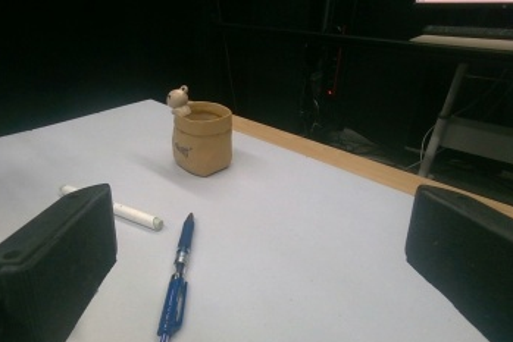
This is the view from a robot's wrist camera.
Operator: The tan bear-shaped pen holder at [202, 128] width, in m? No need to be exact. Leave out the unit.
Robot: 0.07
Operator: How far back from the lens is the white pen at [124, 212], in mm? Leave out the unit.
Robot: 339
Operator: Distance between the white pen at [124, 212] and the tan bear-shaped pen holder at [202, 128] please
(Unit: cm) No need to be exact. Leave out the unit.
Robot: 13
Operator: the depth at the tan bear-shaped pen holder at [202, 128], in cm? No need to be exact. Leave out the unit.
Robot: 39
